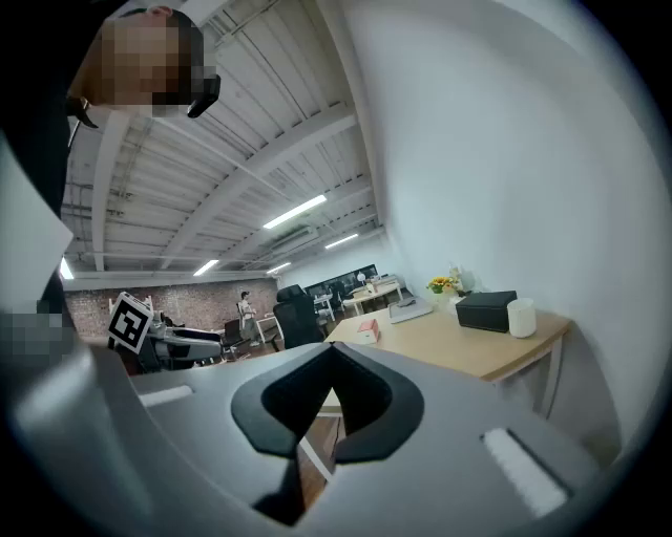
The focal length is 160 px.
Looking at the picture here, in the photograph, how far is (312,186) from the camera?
2817 millimetres

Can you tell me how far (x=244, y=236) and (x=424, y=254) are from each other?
4.09 meters

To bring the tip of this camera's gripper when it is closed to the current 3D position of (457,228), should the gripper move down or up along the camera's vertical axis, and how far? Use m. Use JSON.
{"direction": "up", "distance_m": 0.290}

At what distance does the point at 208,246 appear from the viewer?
3479mm

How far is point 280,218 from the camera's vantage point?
8.153 feet

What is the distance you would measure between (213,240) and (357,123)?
12.920ft

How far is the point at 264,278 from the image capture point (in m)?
4.73

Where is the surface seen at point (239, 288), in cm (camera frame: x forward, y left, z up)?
(511.0, 346.5, -78.8)

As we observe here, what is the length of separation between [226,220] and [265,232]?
98.9cm

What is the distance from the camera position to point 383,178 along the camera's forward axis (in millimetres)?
2220

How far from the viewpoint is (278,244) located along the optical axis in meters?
4.39

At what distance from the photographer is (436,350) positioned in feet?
1.48

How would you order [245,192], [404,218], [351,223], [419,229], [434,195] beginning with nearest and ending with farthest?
[434,195]
[419,229]
[404,218]
[245,192]
[351,223]

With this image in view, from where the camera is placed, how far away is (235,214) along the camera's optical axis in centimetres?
278.8

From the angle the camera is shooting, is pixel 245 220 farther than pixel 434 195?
Yes

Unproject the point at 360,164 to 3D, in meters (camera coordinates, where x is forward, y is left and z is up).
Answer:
(2.573, -0.424, 1.869)

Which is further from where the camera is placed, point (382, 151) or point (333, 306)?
point (333, 306)

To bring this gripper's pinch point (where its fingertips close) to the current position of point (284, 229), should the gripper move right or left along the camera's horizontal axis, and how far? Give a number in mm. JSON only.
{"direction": "left", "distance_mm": 1243}

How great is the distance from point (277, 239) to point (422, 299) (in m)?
4.24

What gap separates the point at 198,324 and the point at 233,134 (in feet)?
16.27

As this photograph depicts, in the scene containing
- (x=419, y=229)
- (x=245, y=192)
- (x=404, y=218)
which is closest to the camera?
(x=419, y=229)

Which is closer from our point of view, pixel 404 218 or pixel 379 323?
pixel 379 323

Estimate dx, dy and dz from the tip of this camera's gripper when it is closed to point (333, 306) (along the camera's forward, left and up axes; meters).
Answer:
(4.554, 0.111, -1.144)

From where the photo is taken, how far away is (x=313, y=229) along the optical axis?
4.17 metres

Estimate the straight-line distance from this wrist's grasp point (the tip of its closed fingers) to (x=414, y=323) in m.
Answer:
0.80

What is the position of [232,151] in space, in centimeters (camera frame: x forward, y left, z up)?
(153.3, 132.9, 146.8)

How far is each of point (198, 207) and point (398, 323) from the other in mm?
3182
